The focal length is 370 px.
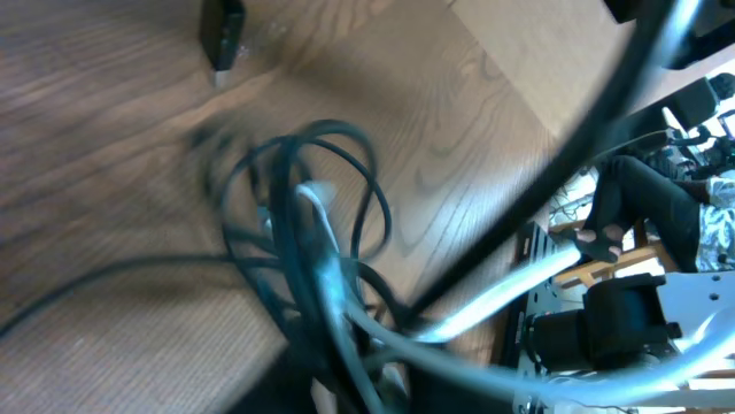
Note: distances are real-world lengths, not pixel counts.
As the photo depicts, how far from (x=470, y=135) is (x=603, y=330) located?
0.346m

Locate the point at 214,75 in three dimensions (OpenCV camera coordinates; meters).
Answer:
(-0.141, -0.120, 0.336)

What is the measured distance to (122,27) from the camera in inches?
11.72

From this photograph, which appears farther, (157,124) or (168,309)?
(157,124)

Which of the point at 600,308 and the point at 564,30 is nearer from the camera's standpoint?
the point at 600,308

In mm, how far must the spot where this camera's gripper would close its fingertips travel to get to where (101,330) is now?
200

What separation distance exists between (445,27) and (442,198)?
41.2 centimetres

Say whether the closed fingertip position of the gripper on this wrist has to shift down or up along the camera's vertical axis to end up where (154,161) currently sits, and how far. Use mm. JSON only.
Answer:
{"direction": "up", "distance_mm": 67}

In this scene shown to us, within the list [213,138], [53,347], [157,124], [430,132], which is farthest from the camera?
[430,132]

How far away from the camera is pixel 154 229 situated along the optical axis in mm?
254

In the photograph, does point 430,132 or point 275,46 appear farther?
point 430,132

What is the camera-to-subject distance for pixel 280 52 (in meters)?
0.402

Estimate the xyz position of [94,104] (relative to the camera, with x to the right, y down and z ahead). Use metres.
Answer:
(-0.195, -0.073, 0.262)

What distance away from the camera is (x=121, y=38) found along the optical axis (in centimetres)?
29.3

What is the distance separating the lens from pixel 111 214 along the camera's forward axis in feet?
0.794

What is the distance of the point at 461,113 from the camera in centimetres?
61.3

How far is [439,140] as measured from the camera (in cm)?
53.4

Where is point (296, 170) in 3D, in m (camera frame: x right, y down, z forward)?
(-0.069, -0.035, 0.352)

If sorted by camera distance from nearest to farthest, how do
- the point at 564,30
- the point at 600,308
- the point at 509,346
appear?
the point at 600,308
the point at 509,346
the point at 564,30

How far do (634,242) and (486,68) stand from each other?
1.473 metres

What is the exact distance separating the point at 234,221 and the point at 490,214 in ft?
1.241

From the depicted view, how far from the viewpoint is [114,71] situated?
279 mm

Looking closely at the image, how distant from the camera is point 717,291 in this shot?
308 mm

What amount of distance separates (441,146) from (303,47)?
0.749 feet

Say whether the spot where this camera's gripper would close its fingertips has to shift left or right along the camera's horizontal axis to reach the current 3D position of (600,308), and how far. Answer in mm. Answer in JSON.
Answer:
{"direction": "right", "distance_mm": 232}

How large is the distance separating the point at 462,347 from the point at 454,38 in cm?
58.1

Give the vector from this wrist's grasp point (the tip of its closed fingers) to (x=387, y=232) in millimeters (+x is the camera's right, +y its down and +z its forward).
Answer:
(19, -7, 300)
